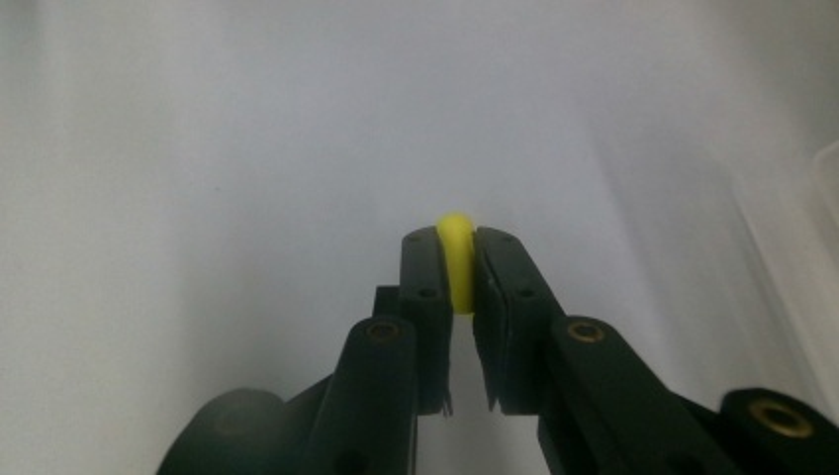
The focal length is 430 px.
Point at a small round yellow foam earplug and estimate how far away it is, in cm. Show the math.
Position in the image: (456, 228)
Edges: (454, 214), (461, 313)
Span in pixels = √((461 - 454)² + (313 - 214)²) = 99 px
Physical span ≈ 2.3 cm
Depth = focal length · physical span / span in pixels = 430 · 2.3 / 99 = 10.0 cm
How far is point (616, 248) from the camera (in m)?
0.135
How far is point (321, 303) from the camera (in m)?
0.135
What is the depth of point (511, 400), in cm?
7.6
